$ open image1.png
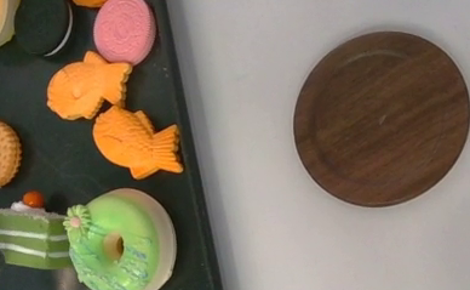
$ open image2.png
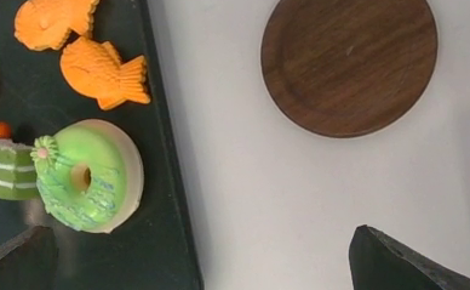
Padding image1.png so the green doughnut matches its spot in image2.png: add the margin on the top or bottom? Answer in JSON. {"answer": "bottom"}
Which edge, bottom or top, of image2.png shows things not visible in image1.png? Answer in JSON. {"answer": "bottom"}
